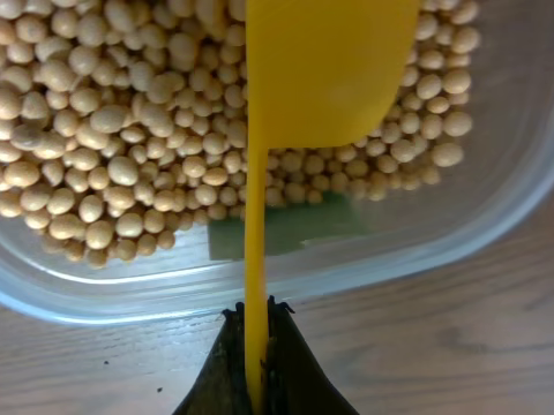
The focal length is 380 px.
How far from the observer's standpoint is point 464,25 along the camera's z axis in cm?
10.6

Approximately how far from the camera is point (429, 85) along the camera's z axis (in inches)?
4.39

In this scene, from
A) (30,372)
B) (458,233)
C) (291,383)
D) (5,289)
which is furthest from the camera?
(30,372)

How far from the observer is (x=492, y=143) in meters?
0.108

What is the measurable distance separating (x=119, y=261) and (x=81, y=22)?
0.206 ft

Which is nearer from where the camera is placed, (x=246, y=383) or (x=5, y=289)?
(x=246, y=383)

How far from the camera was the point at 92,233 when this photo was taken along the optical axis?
10.0 cm

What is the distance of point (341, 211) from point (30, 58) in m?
0.094

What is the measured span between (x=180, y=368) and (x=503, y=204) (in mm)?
191

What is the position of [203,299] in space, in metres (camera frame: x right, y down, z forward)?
(-0.021, 0.026, 0.107)

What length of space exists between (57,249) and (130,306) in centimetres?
2.6

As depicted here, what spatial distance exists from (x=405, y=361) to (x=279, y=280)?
0.604 ft

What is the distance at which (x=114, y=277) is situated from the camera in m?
0.105

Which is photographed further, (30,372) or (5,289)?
(30,372)

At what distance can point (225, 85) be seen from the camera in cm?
10.0

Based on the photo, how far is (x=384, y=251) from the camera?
112mm

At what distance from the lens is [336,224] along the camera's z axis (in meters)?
0.118

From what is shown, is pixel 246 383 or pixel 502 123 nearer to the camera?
pixel 246 383

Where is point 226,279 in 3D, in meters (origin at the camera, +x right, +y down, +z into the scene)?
(-0.015, 0.021, 0.109)

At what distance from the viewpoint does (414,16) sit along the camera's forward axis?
0.330 ft

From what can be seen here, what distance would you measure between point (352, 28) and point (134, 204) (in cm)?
7.5

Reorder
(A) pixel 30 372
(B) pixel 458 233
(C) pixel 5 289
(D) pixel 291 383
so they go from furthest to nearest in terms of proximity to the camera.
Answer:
1. (A) pixel 30 372
2. (B) pixel 458 233
3. (C) pixel 5 289
4. (D) pixel 291 383

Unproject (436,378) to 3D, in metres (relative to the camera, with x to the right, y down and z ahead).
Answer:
(0.110, 0.119, 0.268)
